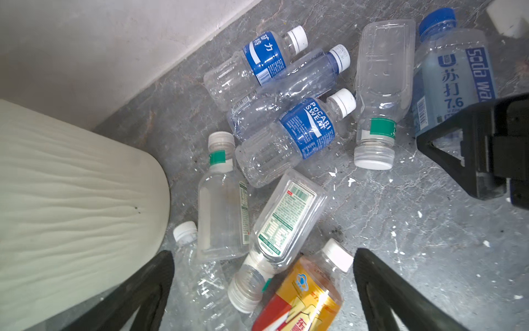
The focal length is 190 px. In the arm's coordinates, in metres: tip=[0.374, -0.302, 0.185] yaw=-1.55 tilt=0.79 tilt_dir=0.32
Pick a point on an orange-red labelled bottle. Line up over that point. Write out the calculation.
Orange-red labelled bottle: at (309, 295)
Going straight down, the gripper lands at: (293, 237)
Error right in the image: about 0.013 m
Error up in the image: about -0.050 m
Image right, in the arm's axes = (cos(yaw), sin(yaw)) = (cos(-1.55), sin(-1.55)) = (0.021, -1.000)
Image up, in the arm's axes = (-sin(yaw), cos(yaw)) = (1.000, 0.021)
Move = error right * image right + error up * image up = 0.013 * (0.021, -1.000) + (-0.050) * (1.000, 0.021) = (-0.050, -0.014) m
Goal = tip + move = (0.374, -0.302) + (-0.050, -0.014) = (0.324, -0.316) m
Distance to move = sqrt((-0.050)^2 + (-0.014)^2) = 0.052 m
Lined up already (within 0.02 m)? 0.052 >= 0.02, so no
